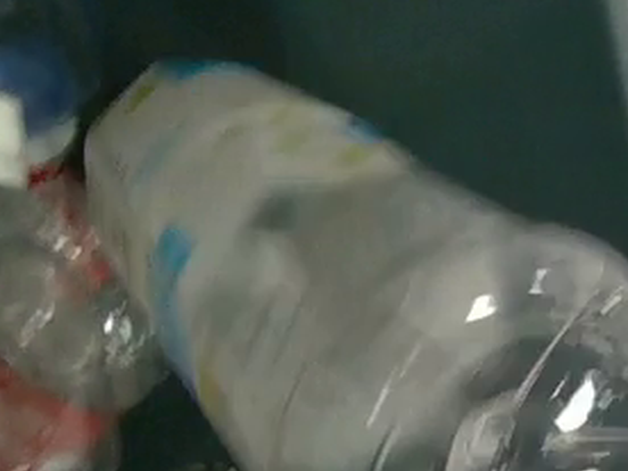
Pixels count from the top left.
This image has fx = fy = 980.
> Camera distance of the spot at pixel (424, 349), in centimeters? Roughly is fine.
The depth is 16 cm.
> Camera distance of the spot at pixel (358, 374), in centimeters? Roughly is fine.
The depth is 16 cm.
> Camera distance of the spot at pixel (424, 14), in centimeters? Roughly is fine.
The depth is 25 cm.
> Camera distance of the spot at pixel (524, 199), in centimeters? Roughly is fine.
The depth is 28 cm.
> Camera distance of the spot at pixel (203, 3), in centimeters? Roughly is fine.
The depth is 28 cm.
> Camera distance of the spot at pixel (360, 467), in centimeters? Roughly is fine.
The depth is 16 cm.
